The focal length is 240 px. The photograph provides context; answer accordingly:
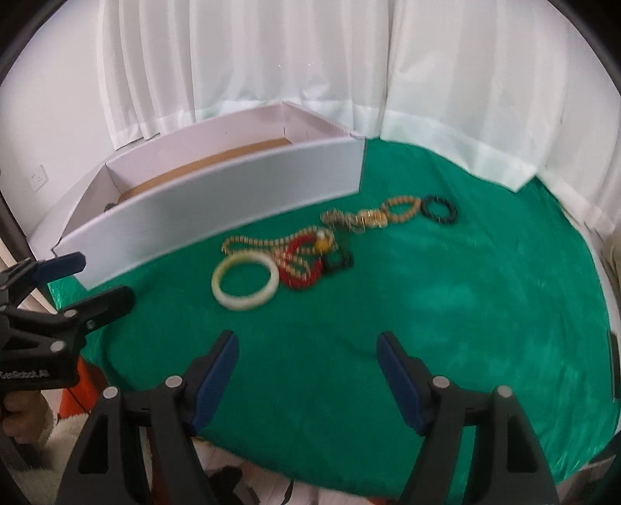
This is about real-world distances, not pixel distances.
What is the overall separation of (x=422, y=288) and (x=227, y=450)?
0.260m

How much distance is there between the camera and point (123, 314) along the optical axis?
0.225 metres

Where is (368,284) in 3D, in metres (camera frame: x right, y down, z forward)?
(0.068, 0.020, 0.258)

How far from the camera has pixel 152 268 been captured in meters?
0.280

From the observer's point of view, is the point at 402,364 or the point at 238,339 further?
the point at 238,339

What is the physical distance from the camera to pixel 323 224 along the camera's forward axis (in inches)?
12.75

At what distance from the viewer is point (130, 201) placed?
0.732ft

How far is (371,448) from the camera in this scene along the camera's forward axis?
150 millimetres

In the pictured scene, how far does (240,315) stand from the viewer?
235 mm

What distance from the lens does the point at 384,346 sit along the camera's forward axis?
0.101m

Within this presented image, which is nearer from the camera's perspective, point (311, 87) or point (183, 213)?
point (183, 213)

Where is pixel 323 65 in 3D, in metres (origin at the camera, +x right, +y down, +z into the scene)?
(0.043, -0.518, 0.450)

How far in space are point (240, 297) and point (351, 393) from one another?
0.495 ft

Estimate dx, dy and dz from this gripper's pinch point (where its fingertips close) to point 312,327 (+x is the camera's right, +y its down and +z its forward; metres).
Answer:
(0.004, 0.022, 0.097)

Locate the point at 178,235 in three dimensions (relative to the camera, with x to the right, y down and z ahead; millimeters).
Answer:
(-175, -42, 288)

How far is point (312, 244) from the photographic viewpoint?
29.6cm

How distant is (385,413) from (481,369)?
11.6 centimetres

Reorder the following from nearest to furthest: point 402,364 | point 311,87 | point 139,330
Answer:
point 402,364 < point 139,330 < point 311,87

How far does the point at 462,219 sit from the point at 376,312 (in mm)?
244

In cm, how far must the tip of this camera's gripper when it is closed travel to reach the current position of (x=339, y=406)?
9.9

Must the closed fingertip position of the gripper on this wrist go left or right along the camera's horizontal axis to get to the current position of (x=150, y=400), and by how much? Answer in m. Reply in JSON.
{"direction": "left", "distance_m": 0.057}

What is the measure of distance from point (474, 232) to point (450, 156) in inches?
11.90

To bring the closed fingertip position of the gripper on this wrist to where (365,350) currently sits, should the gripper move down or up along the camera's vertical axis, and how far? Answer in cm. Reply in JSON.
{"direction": "down", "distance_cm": 4.2}

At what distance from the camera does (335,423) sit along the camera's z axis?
16.7 cm

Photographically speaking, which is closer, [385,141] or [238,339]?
[238,339]

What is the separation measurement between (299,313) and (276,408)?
0.098m

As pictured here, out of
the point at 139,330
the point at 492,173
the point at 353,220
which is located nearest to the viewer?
the point at 139,330
